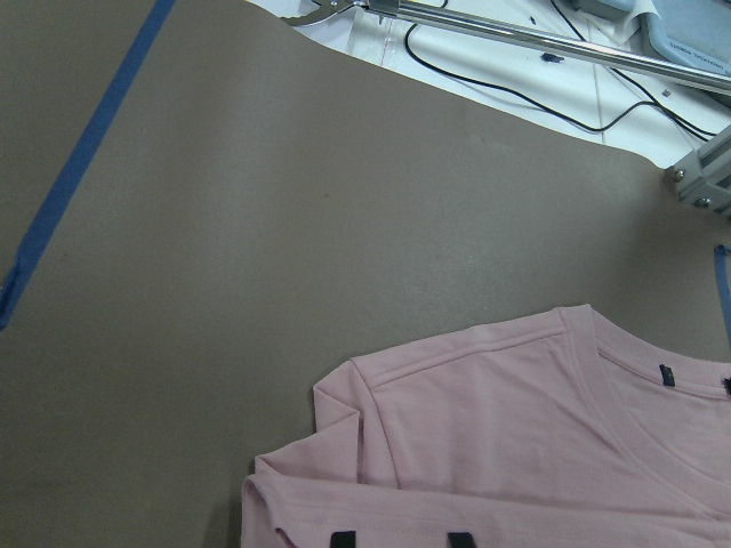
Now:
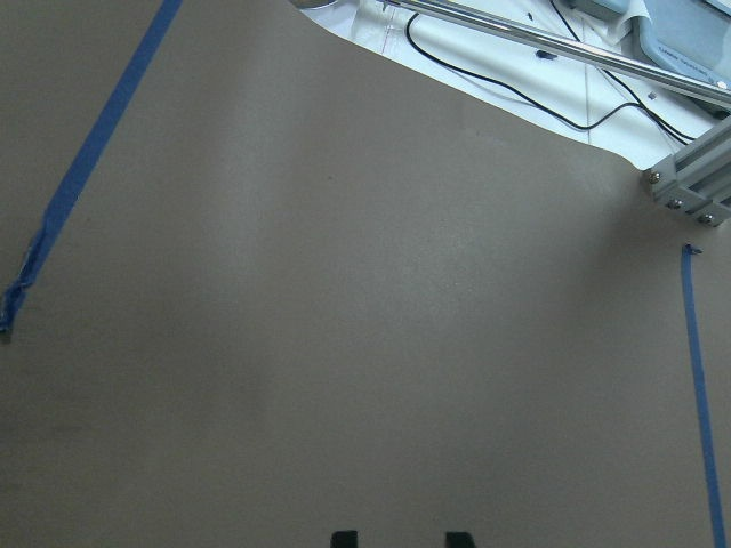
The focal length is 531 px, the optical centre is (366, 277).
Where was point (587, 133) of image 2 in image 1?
[601, 134]
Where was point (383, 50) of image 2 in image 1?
[381, 62]
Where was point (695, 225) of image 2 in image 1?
[725, 224]
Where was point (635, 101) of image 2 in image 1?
[649, 99]
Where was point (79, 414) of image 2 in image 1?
[55, 470]
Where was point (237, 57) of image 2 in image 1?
[223, 75]
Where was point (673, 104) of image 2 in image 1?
[689, 100]
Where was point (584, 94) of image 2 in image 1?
[594, 95]
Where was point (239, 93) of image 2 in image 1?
[226, 112]
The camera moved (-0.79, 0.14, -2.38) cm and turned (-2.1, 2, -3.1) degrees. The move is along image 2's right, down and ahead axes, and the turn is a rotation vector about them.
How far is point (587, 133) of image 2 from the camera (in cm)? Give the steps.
In image 1: (601, 134)
Lens distortion: small
Corrected for the turn = (601, 134) rotated by (2.1, -2, 3.1) degrees = (589, 128)
Shift in y = 128 − 133 = -5 px, too small to triangulate
Depth ≈ 60.5 cm
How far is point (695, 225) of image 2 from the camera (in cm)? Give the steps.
In image 1: (725, 224)
Lens distortion: small
Corrected for the turn = (725, 224) rotated by (2.1, -2, 3.1) degrees = (703, 224)
Shift in x = 703 − 695 = 8 px, too small to triangulate
Depth ≈ 42.4 cm
